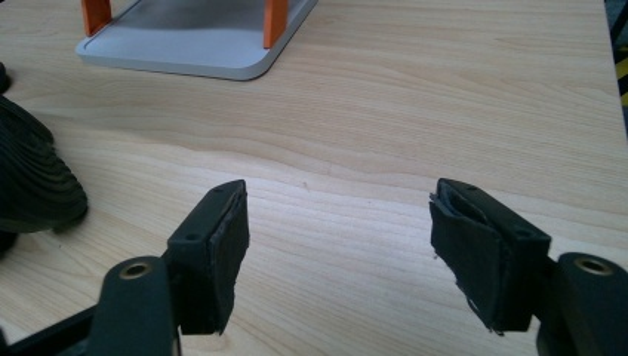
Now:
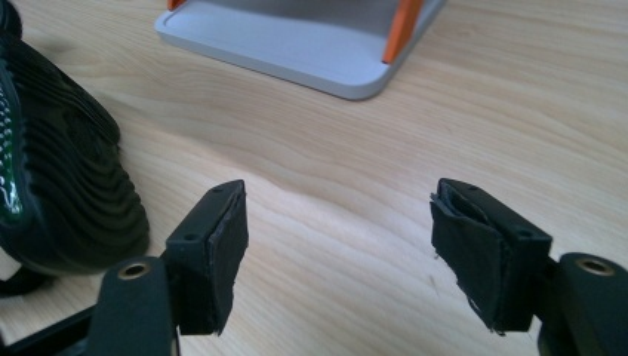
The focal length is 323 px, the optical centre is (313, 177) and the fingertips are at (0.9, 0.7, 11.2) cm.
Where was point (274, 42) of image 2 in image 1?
[179, 48]
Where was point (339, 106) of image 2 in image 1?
[236, 86]
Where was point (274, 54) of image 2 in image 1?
[180, 56]
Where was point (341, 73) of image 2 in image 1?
[232, 61]
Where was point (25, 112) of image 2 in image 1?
out of view
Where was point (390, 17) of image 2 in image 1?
[262, 14]
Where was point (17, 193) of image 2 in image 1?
out of view
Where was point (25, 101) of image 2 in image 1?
out of view
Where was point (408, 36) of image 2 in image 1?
[283, 27]
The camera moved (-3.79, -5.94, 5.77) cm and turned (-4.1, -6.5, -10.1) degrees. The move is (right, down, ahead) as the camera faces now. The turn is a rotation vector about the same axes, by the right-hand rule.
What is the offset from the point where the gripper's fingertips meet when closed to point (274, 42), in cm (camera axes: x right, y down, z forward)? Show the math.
Same point in image 1: (179, 48)
Lens distortion: small
Without the rotation = (179, 48) rotated by (4.1, 6.5, 10.1) degrees = (243, 7)
Parallax in y = 7 − 42 = -35 px
Pixels from centre = 7 − 177 = -170 px
Depth = (focal length × move down − pixels from centre × move ahead) / parallax = (323 × (-5.94) − (-170) × 5.77) / (-35) = (-1918.62 − (-980.9)) / (-35) = -937.72 / (-35) = 26.8 cm
Right of the camera = (x − centre x) × depth / focal length = (274 − 313) × 26.8 / 323 = -3.2 cm
Down from the camera = (y − centre y) × depth / focal length = (42 − 177) × 26.8 / 323 = -11.2 cm
From the fingertips = (right, down, depth) − fingertips = (-3.2, -11.2, 26.8) − (0.9, 0.7, 11.2) = (-4.1, -11.9, 15.6) cm
Is that point where the fingertips would close? no
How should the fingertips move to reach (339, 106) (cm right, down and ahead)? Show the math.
Same point in image 1: (236, 86)
Lens distortion: small
Without the rotation = (236, 86) rotated by (4.1, 6.5, 10.1) degrees = (291, 53)
Parallax in y = 53 − 106 = -53 px
Pixels from centre = 53 − 177 = -124 px
Depth = (focal length × move down − pixels from centre × move ahead) / parallax = (323 × (-5.94) − (-124) × 5.77) / (-53) = (-1918.62 − (-715.48)) / (-53) = -1203.14 / (-53) = 22.7 cm
Right of the camera = (x − centre x) × depth / focal length = (339 − 313) × 22.7 / 323 = 1.8 cm
Down from the camera = (y − centre y) × depth / focal length = (106 − 177) × 22.7 / 323 = -5.0 cm
From the fingertips = (right, down, depth) − fingertips = (1.8, -5.0, 22.7) − (0.9, 0.7, 11.2) = (0.9, -5.7, 11.5) cm
Is that point where the fingertips would close? no
